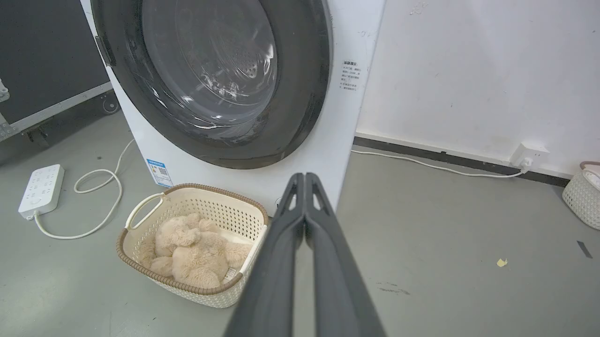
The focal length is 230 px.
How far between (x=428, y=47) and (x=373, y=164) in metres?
0.469

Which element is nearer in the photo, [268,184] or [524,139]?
[268,184]

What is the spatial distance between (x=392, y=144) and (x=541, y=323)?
2.361ft

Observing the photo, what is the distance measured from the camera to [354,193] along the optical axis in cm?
84.5

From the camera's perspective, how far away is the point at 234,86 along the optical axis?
519 mm

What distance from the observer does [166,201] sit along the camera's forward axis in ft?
1.958

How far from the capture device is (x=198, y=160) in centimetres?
63.5

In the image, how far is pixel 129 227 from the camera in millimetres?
508

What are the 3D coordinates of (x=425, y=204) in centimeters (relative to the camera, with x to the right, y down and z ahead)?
(44.8, 13.9, 81.3)

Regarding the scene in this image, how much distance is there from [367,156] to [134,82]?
2.833 ft

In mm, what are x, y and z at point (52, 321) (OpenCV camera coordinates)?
(-560, 354, 477)

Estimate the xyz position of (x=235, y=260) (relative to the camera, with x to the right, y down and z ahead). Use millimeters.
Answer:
(-154, 231, 554)

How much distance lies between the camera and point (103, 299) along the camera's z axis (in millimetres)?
524

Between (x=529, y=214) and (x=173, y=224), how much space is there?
115.3 cm

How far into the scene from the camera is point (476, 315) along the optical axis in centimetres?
53.6

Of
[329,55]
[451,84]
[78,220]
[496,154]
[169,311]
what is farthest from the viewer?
[496,154]

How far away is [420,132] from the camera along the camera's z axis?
0.958 meters

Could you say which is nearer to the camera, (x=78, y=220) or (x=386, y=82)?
(x=78, y=220)

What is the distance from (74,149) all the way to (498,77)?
5.593ft

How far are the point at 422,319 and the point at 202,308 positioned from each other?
517 mm

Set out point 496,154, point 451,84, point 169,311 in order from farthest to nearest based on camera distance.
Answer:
point 496,154 → point 451,84 → point 169,311

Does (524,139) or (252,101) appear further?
(524,139)

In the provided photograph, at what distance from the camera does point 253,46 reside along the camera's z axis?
0.451 meters
